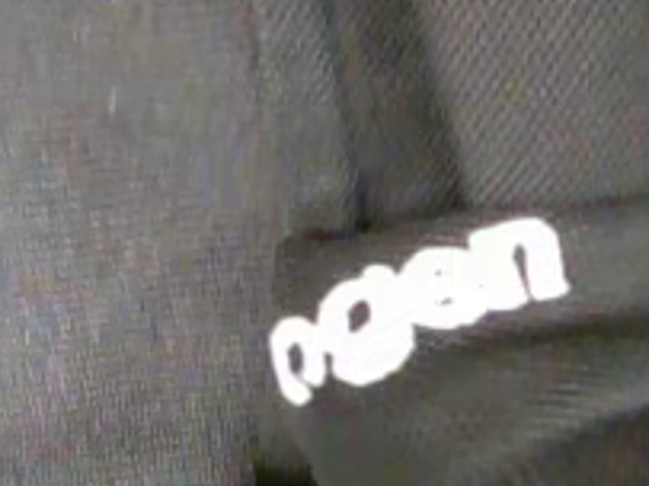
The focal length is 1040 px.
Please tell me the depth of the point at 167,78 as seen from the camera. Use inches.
~4.0 inches
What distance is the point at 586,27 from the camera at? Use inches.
~3.7 inches
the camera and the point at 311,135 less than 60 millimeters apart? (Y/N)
N
